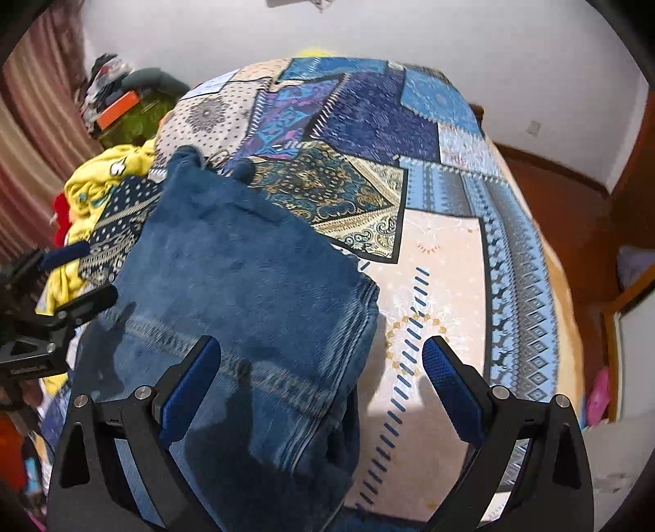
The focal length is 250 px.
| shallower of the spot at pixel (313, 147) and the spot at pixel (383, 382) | spot at pixel (383, 382) |
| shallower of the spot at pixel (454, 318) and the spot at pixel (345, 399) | spot at pixel (345, 399) |
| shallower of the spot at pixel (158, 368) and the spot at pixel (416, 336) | spot at pixel (158, 368) |
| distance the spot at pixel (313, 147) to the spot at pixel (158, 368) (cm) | 33 |
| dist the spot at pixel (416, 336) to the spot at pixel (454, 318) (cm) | 4 |
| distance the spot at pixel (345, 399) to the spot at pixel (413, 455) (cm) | 9 |
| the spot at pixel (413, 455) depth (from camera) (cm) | 14 |
